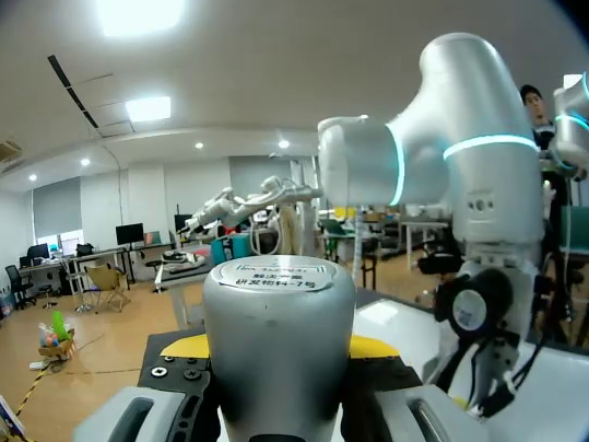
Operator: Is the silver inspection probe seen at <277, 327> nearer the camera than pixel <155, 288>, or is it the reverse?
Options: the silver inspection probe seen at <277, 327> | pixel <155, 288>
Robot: the silver inspection probe seen at <277, 327>
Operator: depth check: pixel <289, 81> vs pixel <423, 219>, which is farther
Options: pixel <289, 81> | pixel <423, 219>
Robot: pixel <423, 219>
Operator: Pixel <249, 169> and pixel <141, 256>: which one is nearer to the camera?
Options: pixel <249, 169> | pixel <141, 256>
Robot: pixel <141, 256>
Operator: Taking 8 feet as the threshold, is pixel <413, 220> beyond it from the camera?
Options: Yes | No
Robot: Yes
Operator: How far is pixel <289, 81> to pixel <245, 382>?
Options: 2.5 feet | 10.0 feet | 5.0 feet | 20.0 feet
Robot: 10.0 feet
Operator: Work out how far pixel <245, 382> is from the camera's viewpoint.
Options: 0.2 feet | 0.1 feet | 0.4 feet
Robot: 0.2 feet
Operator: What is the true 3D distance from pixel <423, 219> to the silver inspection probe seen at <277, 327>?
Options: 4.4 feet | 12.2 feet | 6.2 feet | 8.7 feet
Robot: 12.2 feet
